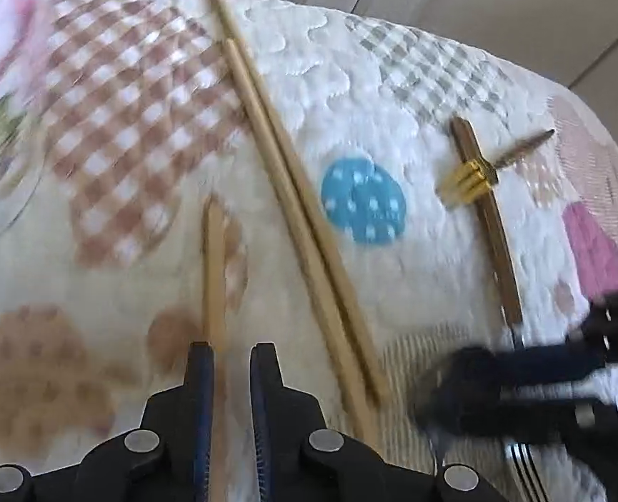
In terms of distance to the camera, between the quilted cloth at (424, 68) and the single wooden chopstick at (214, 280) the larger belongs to the quilted cloth.
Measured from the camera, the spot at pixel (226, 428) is 132 mm away.
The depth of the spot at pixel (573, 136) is 295 mm.
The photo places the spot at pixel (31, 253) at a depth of 127 mm.
